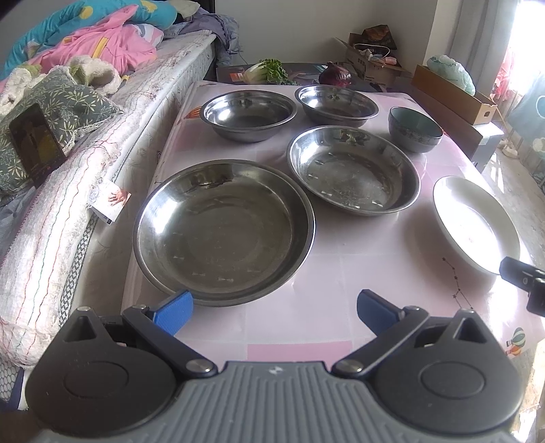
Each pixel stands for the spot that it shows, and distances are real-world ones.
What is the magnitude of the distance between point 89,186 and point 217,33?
4.742ft

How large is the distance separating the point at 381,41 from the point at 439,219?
1.839 m

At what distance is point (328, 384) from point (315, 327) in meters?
0.192

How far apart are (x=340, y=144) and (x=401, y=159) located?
4.09 inches

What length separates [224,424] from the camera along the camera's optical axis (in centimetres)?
4.0

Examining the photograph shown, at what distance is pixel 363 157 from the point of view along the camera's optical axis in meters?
0.384

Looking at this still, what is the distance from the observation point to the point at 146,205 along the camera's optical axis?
0.902 ft

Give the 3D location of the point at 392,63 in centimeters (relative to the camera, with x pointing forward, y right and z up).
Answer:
(133.6, 81.9, 117.3)

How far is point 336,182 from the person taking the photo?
0.354 m

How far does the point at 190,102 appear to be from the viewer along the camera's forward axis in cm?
54.4

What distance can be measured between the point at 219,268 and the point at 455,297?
0.949ft

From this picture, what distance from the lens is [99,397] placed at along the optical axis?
1.55 inches

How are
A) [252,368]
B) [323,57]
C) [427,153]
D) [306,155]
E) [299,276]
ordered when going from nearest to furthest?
1. [252,368]
2. [299,276]
3. [306,155]
4. [427,153]
5. [323,57]

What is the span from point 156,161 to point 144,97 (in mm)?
169

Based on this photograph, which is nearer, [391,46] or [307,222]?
[307,222]

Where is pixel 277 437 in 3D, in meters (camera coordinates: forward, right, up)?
(0.037, 0.001, -0.040)

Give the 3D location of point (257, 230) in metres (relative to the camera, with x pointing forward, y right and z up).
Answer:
(0.297, -0.020, 0.001)

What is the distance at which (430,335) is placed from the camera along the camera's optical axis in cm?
7.4

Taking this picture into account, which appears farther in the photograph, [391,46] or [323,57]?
[323,57]

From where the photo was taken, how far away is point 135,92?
1.517ft

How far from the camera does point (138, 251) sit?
235 mm

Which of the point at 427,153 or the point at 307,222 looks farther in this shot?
the point at 427,153

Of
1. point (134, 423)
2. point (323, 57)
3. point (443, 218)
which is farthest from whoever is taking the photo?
point (323, 57)
